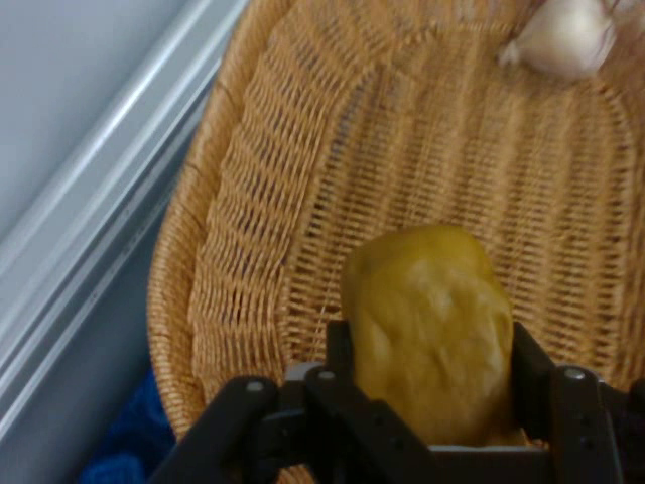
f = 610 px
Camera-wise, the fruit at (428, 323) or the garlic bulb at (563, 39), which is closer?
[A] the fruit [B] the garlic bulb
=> [A]
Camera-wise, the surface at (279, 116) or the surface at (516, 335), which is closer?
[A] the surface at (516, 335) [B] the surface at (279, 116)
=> [A]
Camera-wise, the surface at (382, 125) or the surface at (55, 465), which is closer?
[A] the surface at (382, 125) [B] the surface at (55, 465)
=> [A]
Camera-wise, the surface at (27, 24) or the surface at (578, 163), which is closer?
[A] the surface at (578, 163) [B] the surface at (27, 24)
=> [A]
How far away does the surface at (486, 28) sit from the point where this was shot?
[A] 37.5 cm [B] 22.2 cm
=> [A]
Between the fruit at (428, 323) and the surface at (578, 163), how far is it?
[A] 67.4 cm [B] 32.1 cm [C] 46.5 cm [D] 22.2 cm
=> [D]
